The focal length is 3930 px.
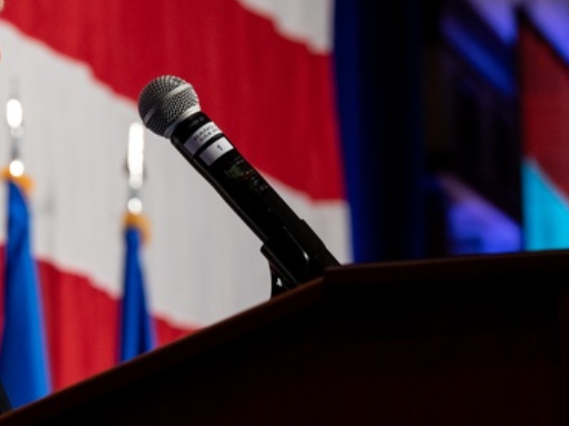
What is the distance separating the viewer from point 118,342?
6420 mm

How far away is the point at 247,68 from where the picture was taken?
763cm

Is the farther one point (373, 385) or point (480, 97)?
point (480, 97)

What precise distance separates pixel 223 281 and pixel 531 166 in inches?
323

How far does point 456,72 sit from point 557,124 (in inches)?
50.4

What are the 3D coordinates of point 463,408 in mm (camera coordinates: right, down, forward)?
(95, 104, 2086)

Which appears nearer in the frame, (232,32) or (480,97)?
(232,32)

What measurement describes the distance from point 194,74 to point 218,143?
431 cm

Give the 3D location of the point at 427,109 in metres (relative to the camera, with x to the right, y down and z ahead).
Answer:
(0.61, -0.44, 16.82)

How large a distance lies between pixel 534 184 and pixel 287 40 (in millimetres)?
7503

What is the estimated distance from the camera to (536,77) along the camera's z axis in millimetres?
16313

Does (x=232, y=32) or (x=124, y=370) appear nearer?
(x=124, y=370)

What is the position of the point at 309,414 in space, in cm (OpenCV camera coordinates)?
(1, 11, 214)

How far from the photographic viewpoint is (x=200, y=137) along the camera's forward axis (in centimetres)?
290

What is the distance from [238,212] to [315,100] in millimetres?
5236

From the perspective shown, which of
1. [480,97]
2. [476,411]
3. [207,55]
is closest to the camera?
[476,411]

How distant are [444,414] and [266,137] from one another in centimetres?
558

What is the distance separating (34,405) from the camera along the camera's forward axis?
2.18 meters

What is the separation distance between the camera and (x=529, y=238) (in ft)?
48.7

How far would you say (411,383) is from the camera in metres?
2.10

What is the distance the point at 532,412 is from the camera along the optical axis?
2063mm

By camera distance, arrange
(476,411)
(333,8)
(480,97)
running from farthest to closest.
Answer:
(480,97) > (333,8) > (476,411)

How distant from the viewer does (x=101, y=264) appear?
6549 millimetres
